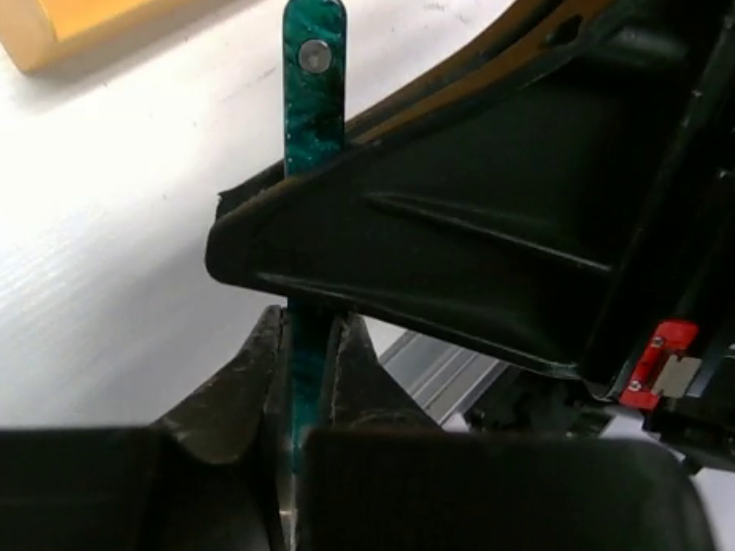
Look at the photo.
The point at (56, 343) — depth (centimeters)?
approximately 24.0 centimeters
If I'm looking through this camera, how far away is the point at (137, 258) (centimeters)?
approximately 25.7 centimeters
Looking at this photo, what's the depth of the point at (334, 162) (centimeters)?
approximately 12.0 centimeters
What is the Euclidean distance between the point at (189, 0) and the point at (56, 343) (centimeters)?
approximately 15.4 centimeters
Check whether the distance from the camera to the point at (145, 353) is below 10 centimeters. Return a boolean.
false
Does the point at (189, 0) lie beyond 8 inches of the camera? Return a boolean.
true
